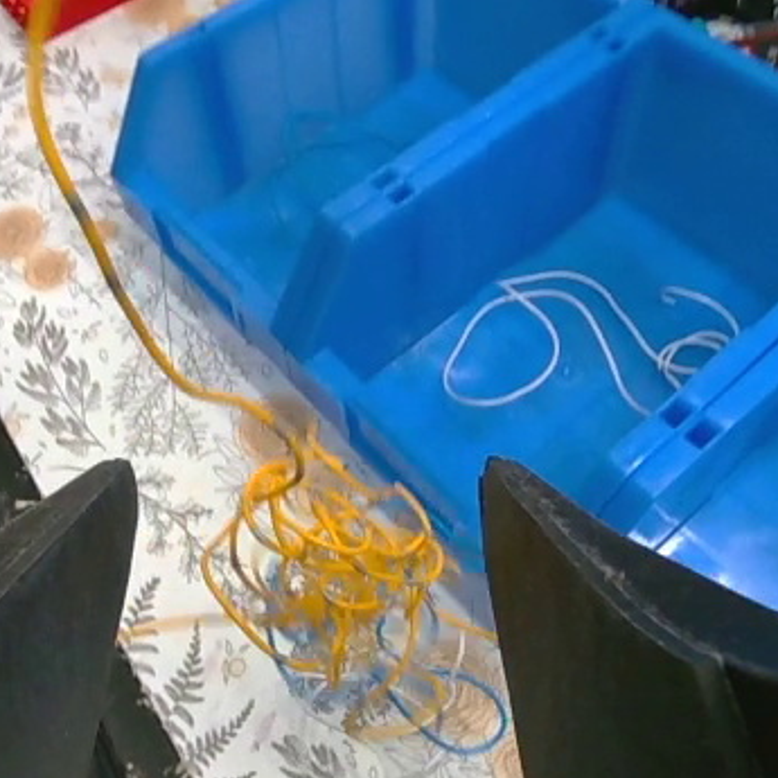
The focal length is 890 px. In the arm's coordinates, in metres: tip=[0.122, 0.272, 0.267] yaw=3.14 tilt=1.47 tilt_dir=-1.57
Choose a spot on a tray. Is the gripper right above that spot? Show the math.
Tray: at (269, 156)
Where the gripper would land: (369, 760)
Gap right in the picture ≈ -0.048 m
Gap up in the picture ≈ 0.329 m
Picture right, in the arm's axes = (cos(yaw), sin(yaw)) = (cos(3.14), sin(3.14)) = (-1.000, 0.002)
Picture up, in the arm's axes = (-sin(yaw), cos(yaw)) = (-0.002, -1.000)
Move = gap right * picture right + gap up * picture up = -0.048 * (-1.000, 0.002) + 0.329 * (-0.002, -1.000) = (0.047, -0.329) m
Target = tip + move = (0.122, 0.272) + (0.047, -0.329) = (0.169, -0.057) m
Distance to move = sqrt(0.047^2 + (-0.329)^2) = 0.332 m
Lined up (within 0.02 m)? 0.332 >= 0.02, so no
